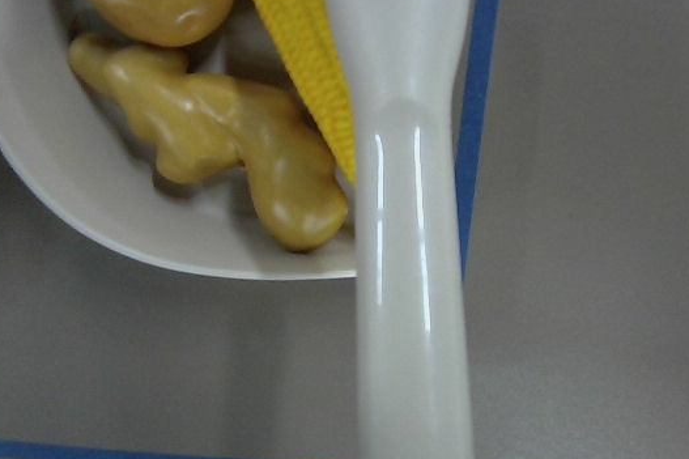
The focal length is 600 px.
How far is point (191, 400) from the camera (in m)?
0.30
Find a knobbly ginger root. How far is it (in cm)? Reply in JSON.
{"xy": [208, 124], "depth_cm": 24.5}
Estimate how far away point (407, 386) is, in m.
0.13
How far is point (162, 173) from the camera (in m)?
0.26
